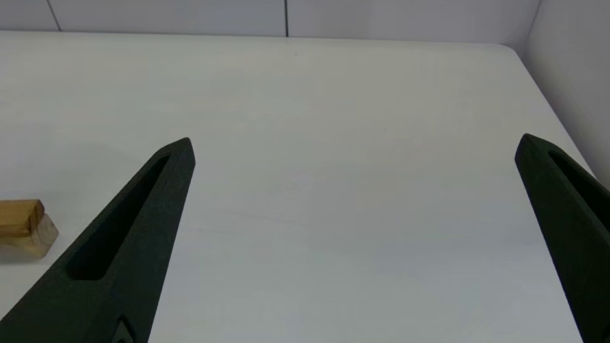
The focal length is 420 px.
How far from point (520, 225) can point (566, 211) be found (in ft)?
1.095

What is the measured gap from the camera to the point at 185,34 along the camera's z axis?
726 millimetres

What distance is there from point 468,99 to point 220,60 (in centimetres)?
37.6

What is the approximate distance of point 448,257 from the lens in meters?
0.368

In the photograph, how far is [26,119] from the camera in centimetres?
54.7

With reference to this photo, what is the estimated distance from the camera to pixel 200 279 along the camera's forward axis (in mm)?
359

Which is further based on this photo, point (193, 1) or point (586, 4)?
point (193, 1)

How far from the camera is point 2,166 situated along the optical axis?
480 mm

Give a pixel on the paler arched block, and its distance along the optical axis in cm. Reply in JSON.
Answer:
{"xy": [37, 237], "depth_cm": 36.8}

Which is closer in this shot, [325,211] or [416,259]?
[416,259]

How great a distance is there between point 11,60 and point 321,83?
498 mm

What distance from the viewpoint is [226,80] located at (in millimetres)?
616

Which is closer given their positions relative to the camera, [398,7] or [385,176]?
[385,176]

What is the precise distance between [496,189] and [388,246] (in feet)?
0.468

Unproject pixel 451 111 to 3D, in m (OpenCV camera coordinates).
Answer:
(0.194, -0.079, 0.545)

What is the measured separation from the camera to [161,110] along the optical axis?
557 mm

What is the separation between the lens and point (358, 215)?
0.410 m

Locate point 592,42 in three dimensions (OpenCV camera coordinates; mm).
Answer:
(347, -156, 490)
